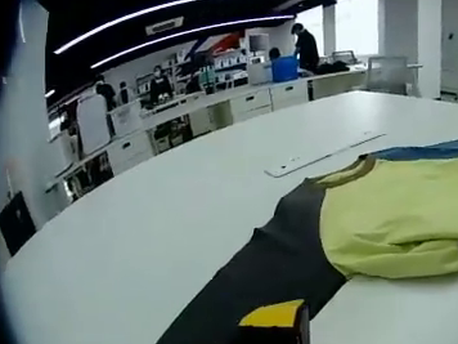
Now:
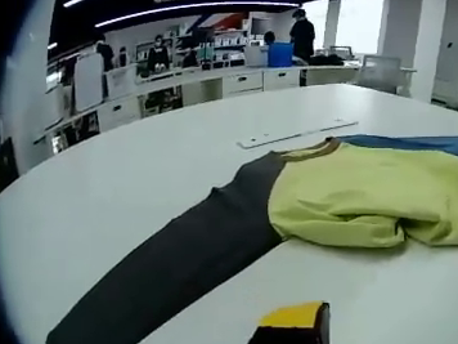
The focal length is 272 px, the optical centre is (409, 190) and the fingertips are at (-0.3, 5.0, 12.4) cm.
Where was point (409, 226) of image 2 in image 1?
out of view
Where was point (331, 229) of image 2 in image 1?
[398, 262]
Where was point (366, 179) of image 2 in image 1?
[414, 199]
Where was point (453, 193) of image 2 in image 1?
out of view
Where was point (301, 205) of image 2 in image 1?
[359, 238]
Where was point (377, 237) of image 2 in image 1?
[446, 263]
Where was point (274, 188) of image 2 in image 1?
[322, 222]
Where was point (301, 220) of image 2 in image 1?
[365, 256]
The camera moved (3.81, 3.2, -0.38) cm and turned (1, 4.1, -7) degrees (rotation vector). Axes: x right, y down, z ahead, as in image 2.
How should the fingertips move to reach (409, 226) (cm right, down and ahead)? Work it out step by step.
Same point in image 1: out of view, so can't triangulate
Estimated depth: about 28.3 cm
Right of the camera = (x - centre x) * depth / focal length = (409 - 409) * 28.3 / 272 = 0.0 cm
Down from the camera = (y - centre y) * depth / focal length = (226 - 190) * 28.3 / 272 = 3.7 cm
From the fingertips = (right, down, depth) - fingertips = (0.0, 3.7, 28.3) - (-0.3, 5.0, 12.4) = (0.3, -1.3, 15.9) cm
Between the fingers? no
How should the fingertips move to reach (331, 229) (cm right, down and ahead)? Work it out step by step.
Same point in image 1: (398, 262)
Lens distortion: too large to triangulate
Estimated depth: about 24.8 cm
Right of the camera: about -7.4 cm
Down from the camera: about 3.7 cm
From the fingertips = (right, down, depth) - fingertips = (-7.4, 3.7, 24.8) - (-0.3, 5.0, 12.4) = (-7.1, -1.3, 12.4) cm
Between the fingers? no
